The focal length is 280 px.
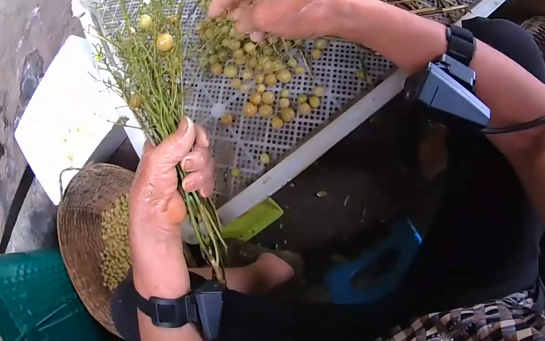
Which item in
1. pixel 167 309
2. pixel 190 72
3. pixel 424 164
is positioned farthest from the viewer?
pixel 424 164

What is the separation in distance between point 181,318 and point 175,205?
12.9cm

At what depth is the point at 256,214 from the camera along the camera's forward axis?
0.735 metres

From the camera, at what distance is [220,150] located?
0.416 meters

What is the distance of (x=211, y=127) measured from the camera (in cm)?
42.1

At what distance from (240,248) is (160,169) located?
0.493m

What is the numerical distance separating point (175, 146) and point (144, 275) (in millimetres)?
142

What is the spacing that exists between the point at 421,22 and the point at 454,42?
0.031 meters

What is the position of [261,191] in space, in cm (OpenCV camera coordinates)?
(-1.4, 2.8, 36.6)

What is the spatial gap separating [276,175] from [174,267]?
170mm

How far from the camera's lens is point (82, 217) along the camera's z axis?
2.570 ft

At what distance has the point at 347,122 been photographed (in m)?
0.344

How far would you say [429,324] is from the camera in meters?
0.215

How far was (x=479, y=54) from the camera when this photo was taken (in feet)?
0.522

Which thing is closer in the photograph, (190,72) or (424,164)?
(190,72)

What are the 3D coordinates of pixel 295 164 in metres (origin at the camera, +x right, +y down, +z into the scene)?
(0.029, -0.007, 0.355)

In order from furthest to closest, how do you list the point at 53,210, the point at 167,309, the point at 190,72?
the point at 53,210
the point at 190,72
the point at 167,309

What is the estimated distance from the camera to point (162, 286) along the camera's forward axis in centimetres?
26.1

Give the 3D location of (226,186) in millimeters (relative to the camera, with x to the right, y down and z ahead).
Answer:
(-70, 25, 416)

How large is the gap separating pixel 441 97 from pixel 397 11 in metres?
0.076

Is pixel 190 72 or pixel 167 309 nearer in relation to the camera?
pixel 167 309

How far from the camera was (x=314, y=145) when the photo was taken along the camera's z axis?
0.355m
